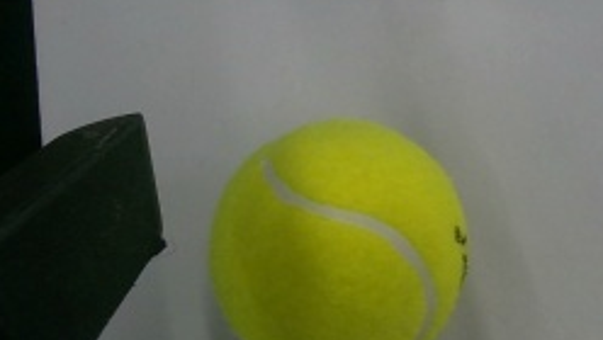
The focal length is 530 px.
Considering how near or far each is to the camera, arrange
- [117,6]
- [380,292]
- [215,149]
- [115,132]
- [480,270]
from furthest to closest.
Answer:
[117,6]
[215,149]
[480,270]
[380,292]
[115,132]

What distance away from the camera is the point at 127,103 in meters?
0.198

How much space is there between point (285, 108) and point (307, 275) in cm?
8.8

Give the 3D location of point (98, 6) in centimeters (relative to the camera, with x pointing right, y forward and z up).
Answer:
(-7.7, 21.2, 6.3)

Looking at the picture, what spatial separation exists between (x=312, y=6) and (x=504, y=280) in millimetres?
123

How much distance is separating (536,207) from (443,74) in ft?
0.192

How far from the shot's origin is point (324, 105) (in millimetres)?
191

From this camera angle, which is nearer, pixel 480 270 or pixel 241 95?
pixel 480 270

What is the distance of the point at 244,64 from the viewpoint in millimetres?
199

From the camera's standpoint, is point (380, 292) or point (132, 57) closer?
point (380, 292)

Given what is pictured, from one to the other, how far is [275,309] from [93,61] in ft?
0.424

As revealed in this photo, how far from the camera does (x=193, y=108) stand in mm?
195

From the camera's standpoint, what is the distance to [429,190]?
0.123 meters

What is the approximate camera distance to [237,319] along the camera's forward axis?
0.130 metres

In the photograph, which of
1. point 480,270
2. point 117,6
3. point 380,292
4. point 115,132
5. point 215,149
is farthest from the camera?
point 117,6

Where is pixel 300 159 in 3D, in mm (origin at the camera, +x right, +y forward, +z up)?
(0, 124, 3)

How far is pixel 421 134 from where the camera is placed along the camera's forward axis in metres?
0.184

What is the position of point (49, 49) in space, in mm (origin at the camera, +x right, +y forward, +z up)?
(-92, 207, 45)

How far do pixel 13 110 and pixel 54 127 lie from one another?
14.1 cm

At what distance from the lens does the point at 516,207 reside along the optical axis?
0.173 meters

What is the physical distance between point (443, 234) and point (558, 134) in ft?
0.284

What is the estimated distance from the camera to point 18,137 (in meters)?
0.311

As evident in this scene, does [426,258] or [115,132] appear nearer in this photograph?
[115,132]
